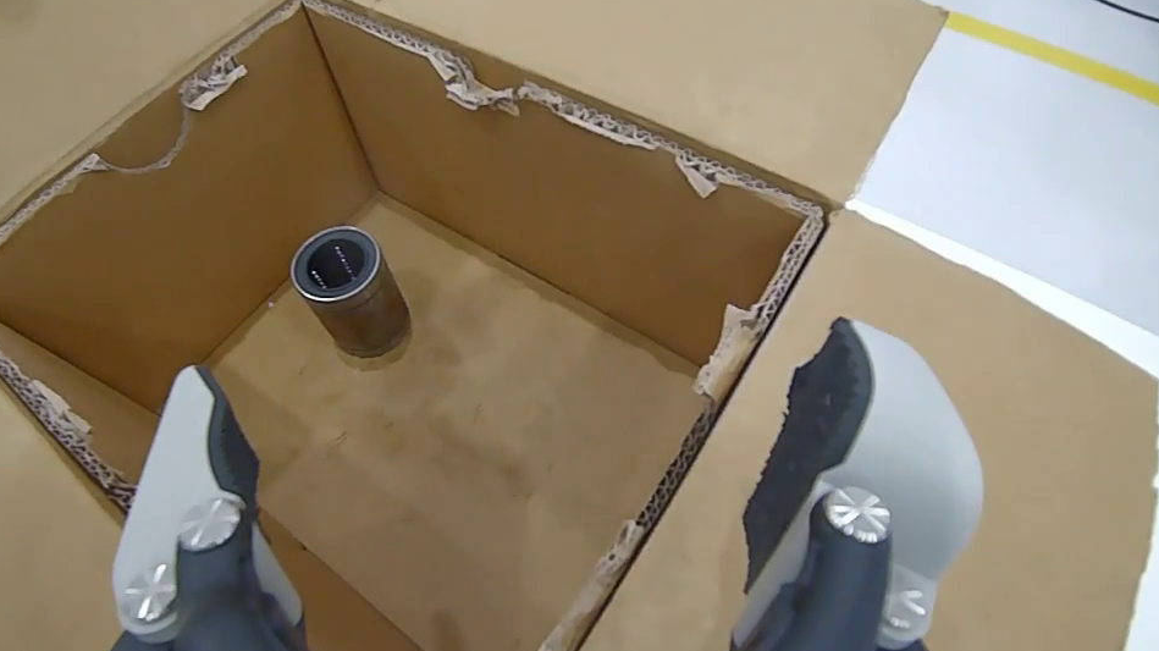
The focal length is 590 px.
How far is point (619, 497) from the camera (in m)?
0.313
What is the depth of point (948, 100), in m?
1.339
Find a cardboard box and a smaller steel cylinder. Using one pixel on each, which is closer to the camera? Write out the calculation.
Cardboard box: pixel (596, 126), depth: about 25.2 cm
Smaller steel cylinder: pixel (374, 314), depth: about 33.3 cm
Compare the depths: 25.2 < 33.3
Closer: cardboard box
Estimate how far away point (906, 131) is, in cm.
130.4
